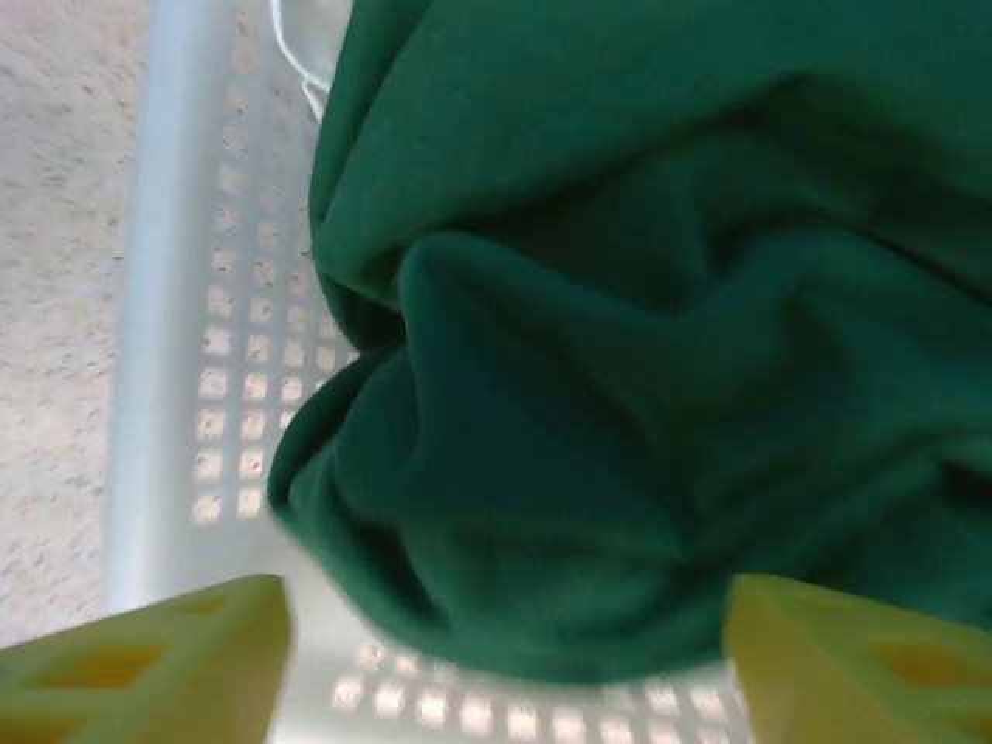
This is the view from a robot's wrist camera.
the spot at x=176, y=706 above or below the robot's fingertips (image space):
below
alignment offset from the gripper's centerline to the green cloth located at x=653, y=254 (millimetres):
right 25, up 46
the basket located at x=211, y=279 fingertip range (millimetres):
110
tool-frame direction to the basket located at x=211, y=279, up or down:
up
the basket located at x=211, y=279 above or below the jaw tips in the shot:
above
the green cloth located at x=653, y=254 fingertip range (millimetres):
61
